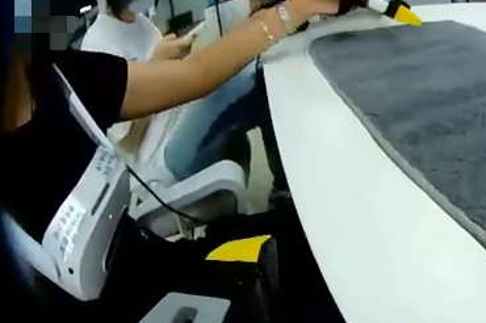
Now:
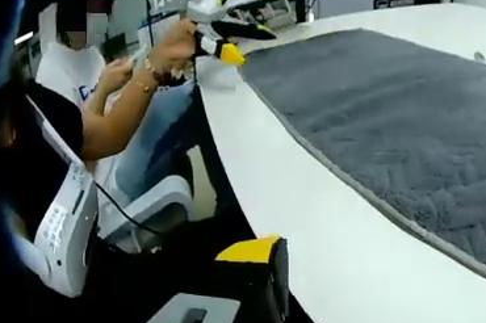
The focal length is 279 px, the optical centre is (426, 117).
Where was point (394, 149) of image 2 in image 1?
out of view
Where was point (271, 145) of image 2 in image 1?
[346, 154]
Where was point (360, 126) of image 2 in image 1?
[466, 142]
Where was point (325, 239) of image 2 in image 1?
[421, 305]
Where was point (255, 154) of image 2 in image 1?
[325, 164]
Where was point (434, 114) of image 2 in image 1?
out of view
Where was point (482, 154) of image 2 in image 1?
out of view
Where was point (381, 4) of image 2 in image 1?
out of view
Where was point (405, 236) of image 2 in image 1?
out of view
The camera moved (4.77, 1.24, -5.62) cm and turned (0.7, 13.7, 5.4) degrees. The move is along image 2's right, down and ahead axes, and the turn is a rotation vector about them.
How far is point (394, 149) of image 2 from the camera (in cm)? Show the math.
Match in image 1: out of view, so can't triangulate
Depth ~ 24.9 cm
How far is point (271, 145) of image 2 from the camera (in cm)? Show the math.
Match in image 1: (346, 154)
Lens distortion: too large to triangulate
Depth ~ 25.1 cm
